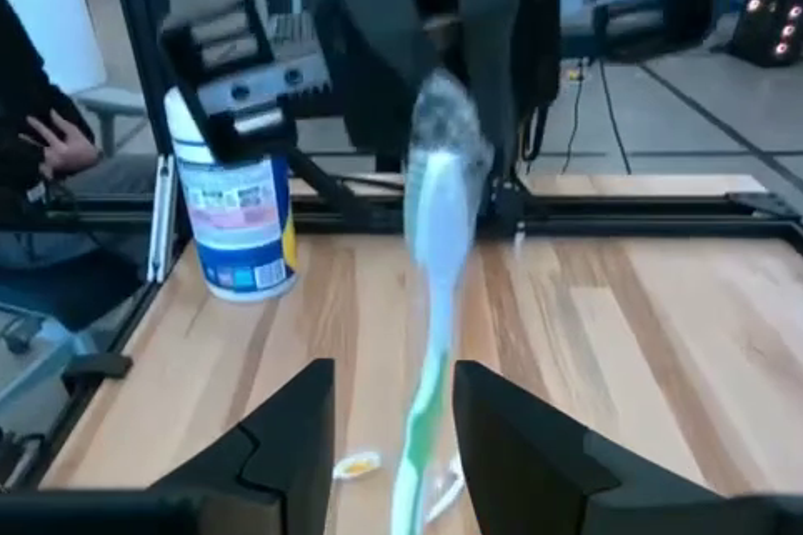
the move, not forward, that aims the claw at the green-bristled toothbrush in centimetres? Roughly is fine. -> 1 centimeter to the right; 4 centimeters up
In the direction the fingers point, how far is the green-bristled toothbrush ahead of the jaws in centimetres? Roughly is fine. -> 4 centimeters
